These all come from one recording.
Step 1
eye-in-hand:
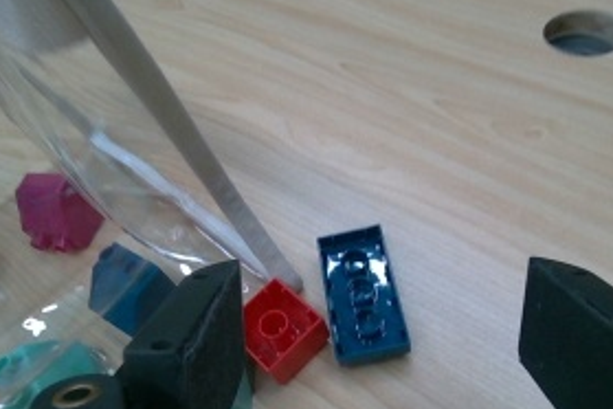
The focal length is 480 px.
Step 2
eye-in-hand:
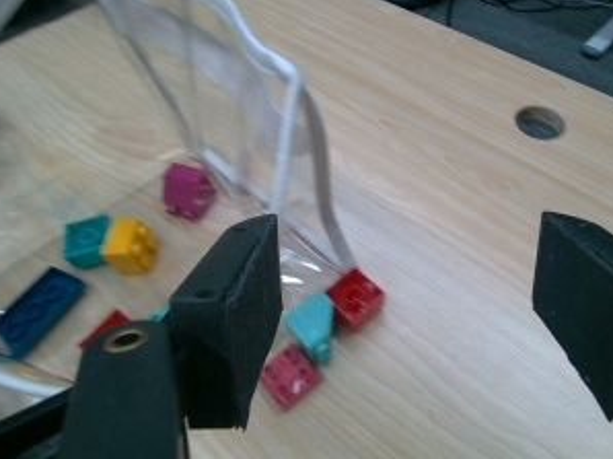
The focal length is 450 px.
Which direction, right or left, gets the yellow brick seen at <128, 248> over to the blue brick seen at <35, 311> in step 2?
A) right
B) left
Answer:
B) left
